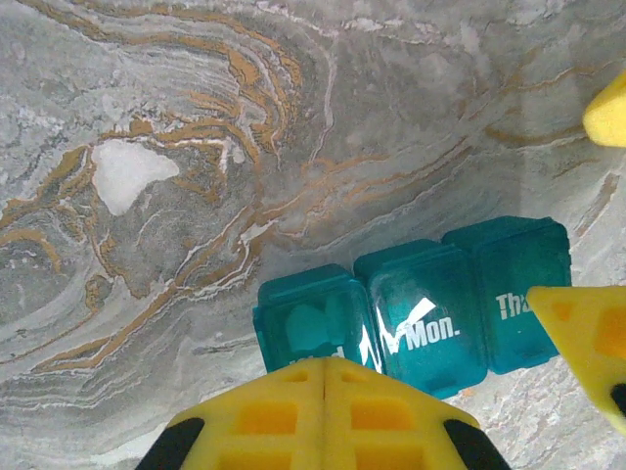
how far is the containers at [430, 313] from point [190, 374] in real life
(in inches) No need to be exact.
3 inches

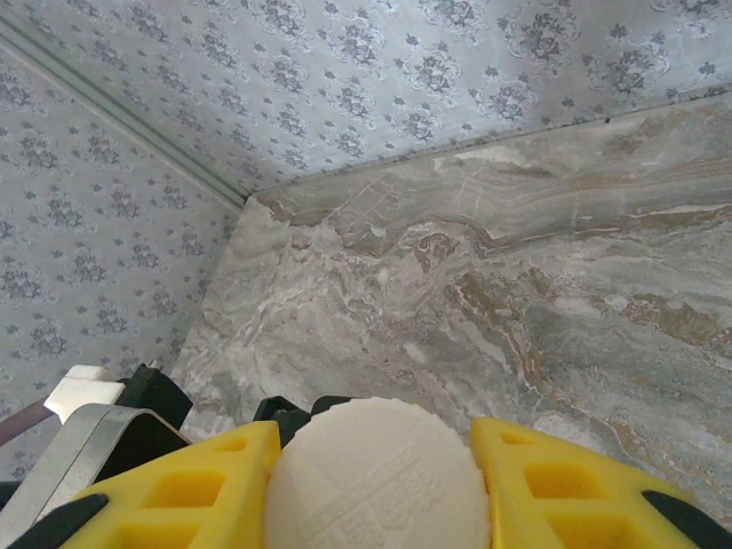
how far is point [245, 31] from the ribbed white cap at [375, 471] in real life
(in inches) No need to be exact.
22 inches

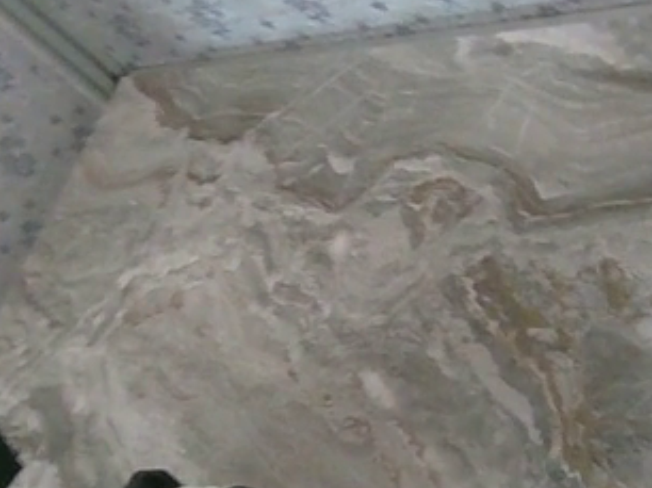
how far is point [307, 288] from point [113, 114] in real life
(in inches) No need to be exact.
15 inches

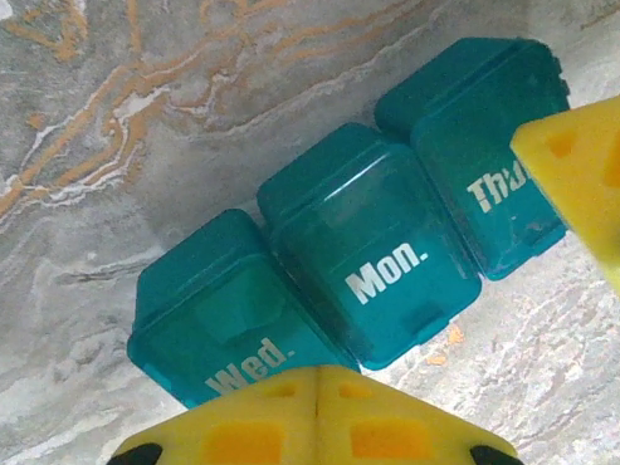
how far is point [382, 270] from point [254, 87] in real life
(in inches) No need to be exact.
2 inches

